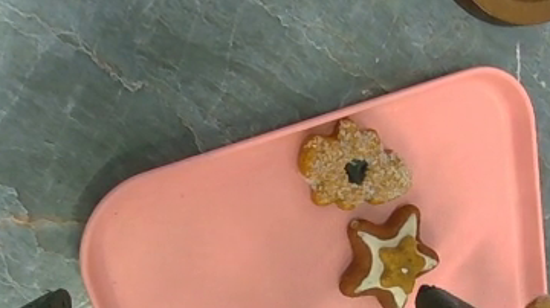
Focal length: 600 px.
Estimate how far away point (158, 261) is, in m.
0.25
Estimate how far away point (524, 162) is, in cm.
29.6
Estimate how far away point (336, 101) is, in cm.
26.0
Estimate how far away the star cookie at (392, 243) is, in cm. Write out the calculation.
Real size ~ 4.8 cm
Edges: (383, 307), (398, 208)
Size in pixels = sqrt((398 - 383)**2 + (307 - 208)**2) = 100 px
Distance = focal length * real size / size in pixels = 600 * 4.8 / 100 = 28.8 cm
